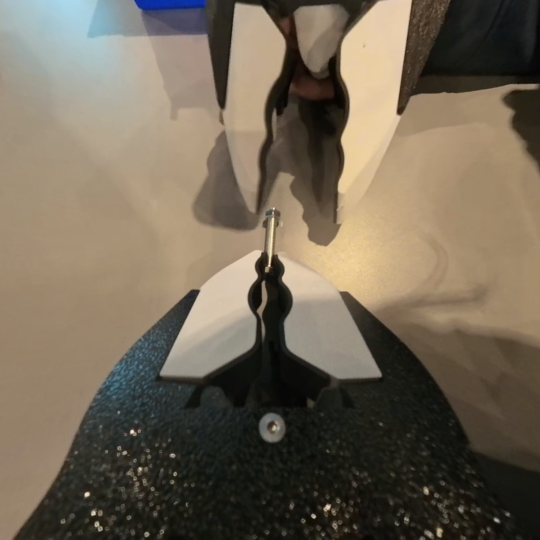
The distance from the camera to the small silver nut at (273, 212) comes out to 0.153m.
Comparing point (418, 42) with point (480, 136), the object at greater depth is point (480, 136).
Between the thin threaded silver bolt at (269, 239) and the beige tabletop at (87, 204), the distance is 0.138m.
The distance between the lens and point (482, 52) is 0.168m.
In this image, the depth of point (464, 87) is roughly 0.183m.
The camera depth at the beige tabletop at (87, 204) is 0.166m.
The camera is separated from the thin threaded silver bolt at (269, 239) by 0.145m.
